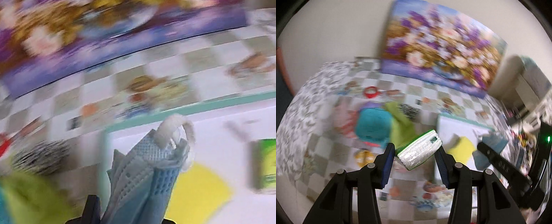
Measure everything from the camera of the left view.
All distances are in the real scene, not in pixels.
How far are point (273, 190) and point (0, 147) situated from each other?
46.8cm

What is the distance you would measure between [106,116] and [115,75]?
0.099 m

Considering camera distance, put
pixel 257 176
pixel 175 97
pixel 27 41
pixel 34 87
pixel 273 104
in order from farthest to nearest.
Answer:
pixel 34 87
pixel 27 41
pixel 175 97
pixel 273 104
pixel 257 176

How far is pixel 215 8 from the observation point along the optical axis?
405mm

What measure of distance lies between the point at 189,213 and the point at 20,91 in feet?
1.540

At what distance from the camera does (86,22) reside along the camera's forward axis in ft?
1.358

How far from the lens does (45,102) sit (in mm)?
440

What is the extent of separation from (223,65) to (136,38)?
18.3cm

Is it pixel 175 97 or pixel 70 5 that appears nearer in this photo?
pixel 175 97

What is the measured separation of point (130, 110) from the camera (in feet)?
1.161

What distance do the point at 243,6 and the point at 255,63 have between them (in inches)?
5.99

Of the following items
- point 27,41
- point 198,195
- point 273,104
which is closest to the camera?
point 198,195

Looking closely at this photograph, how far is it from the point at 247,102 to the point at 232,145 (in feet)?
0.219

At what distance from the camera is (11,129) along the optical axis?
0.426m

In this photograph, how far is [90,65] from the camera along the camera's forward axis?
0.465 meters

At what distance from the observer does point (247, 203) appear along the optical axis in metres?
0.216

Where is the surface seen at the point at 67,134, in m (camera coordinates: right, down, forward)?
(-0.120, 0.037, 0.362)

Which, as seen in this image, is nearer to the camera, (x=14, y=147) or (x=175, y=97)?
(x=175, y=97)

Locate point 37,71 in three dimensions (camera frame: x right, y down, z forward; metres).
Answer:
(-0.227, -0.099, 0.461)

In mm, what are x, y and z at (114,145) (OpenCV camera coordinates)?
(-34, 48, 312)

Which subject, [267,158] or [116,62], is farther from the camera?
[116,62]

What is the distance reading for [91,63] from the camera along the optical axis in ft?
1.517

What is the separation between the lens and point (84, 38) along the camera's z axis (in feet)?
1.416
